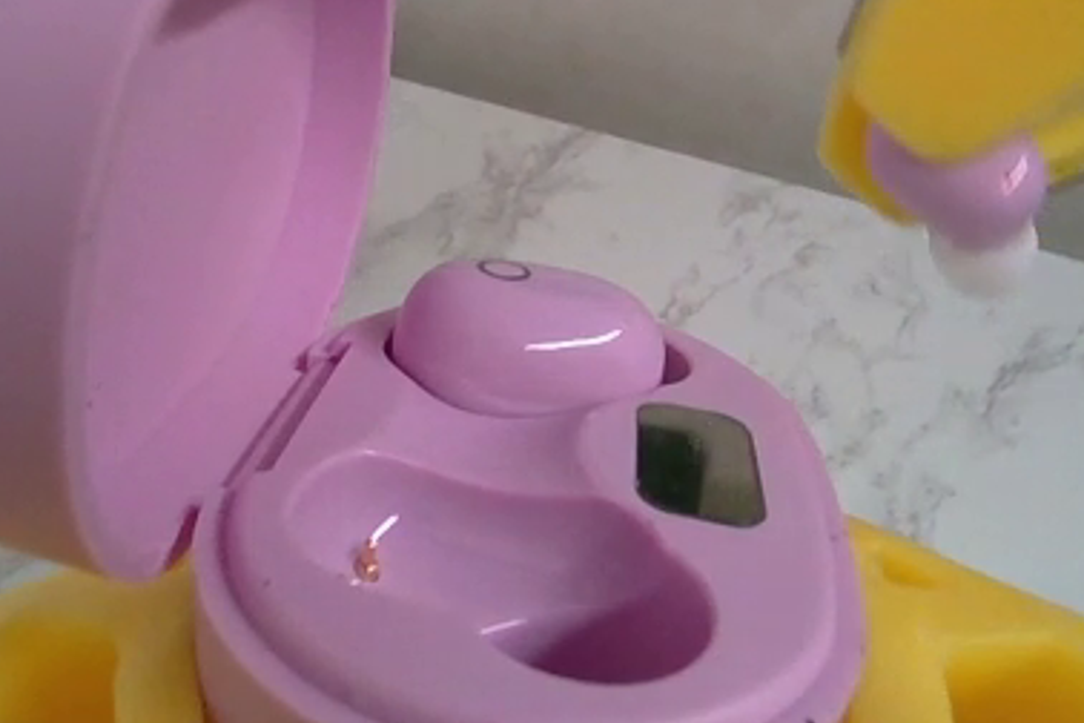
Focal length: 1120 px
Input: Bucketing x into two bins where bin 0 is the right half, which does the lid fall in, column 0 or column 1?
Output: Column 1
Input: To keep a napkin apart from the lid, which side of the photo, left or right, should it be placed on?
Output: Right
